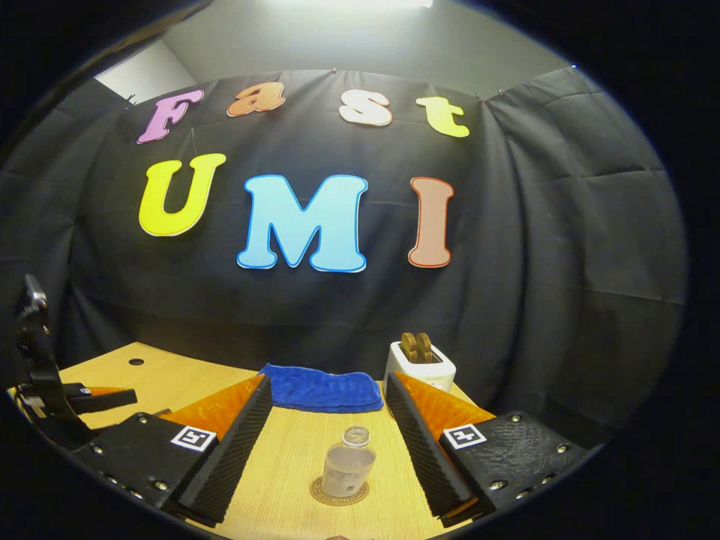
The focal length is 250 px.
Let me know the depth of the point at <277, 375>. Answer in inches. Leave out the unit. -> 20.5
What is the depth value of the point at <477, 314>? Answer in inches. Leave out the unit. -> 25.1
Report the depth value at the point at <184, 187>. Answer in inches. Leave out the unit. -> 21.6
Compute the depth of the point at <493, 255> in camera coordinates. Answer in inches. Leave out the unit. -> 25.5
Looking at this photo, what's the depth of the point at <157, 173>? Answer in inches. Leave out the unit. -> 20.6
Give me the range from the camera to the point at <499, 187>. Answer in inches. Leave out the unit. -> 26.1
